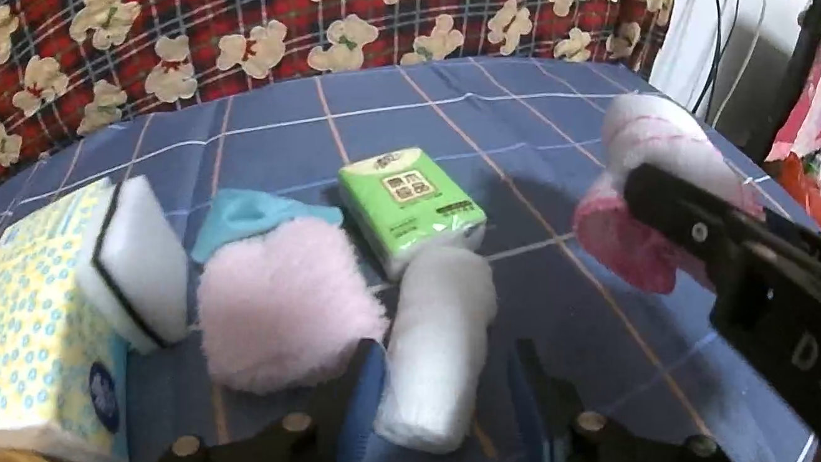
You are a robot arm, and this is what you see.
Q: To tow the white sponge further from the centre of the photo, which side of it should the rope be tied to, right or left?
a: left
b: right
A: a: left
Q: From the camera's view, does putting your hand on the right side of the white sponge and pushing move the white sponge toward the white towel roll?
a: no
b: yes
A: a: no
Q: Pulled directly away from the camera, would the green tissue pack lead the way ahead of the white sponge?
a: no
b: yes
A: b: yes
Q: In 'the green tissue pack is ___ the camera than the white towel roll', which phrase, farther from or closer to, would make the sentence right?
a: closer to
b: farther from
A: b: farther from
